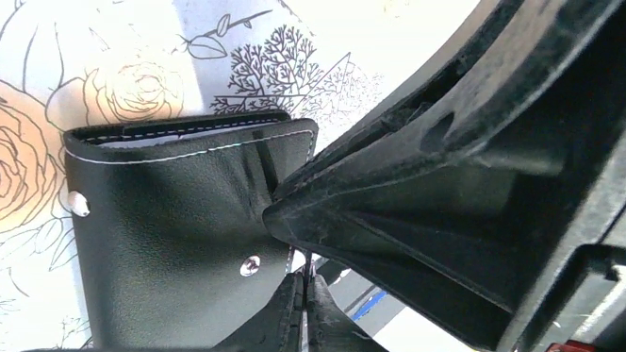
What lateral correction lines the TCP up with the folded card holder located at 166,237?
3.8 cm to the left.
